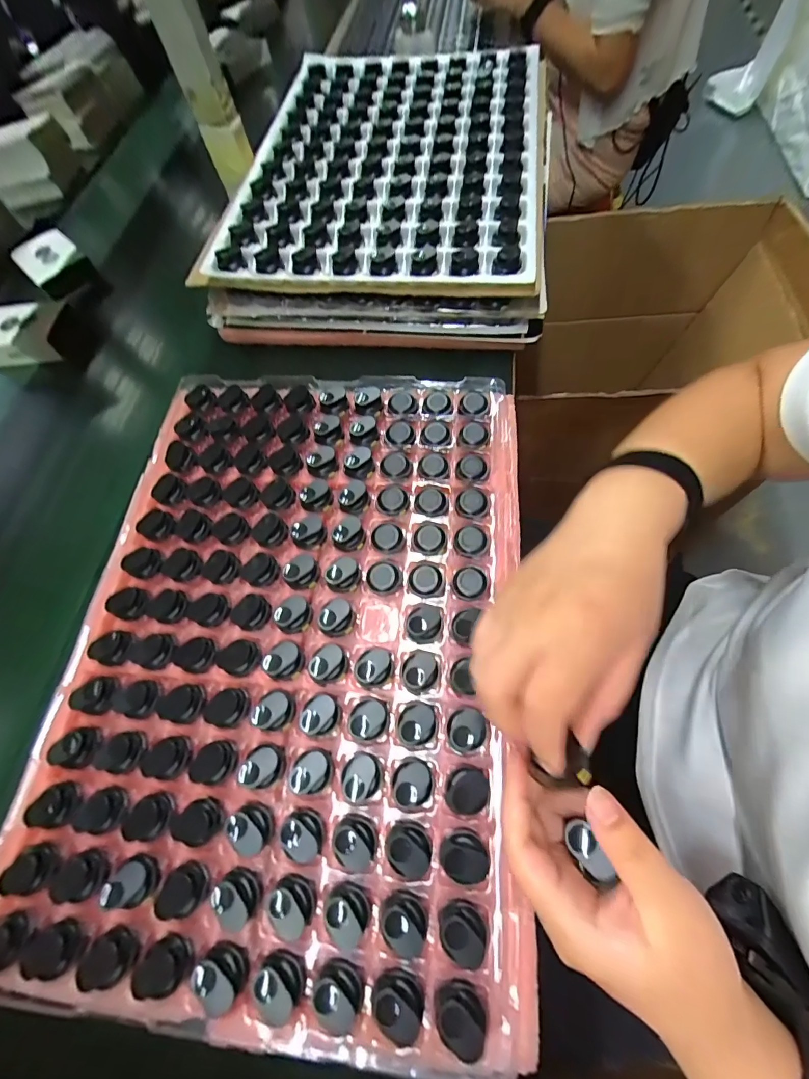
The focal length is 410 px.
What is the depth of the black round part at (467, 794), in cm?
27.2
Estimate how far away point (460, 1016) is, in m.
0.22
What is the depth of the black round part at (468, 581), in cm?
33.4
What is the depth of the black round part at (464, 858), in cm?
25.7
